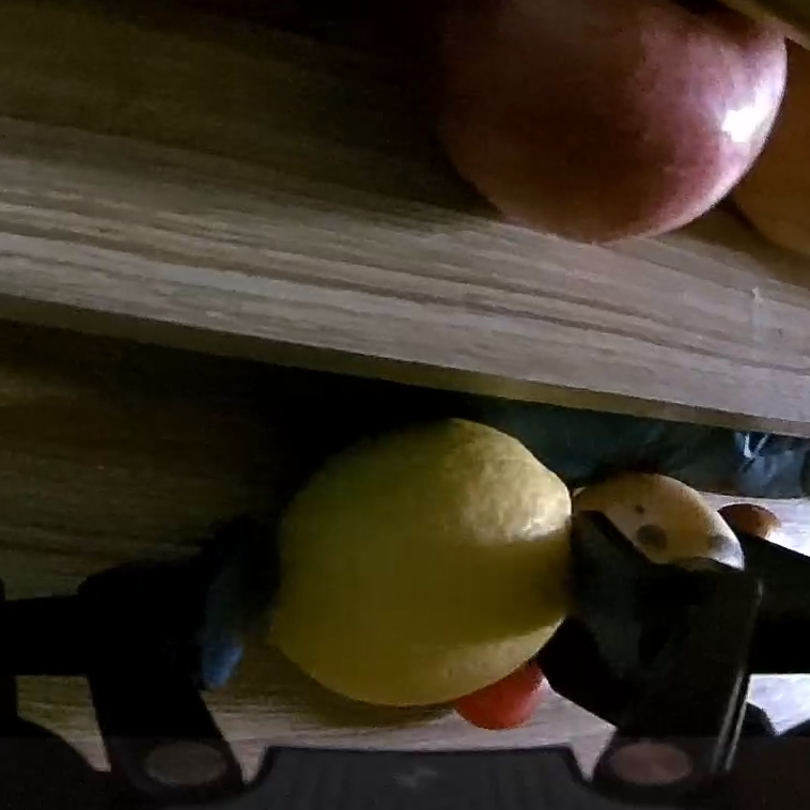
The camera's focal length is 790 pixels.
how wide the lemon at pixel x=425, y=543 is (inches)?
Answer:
2.0 in
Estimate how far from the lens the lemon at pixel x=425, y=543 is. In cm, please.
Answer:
13.1 cm
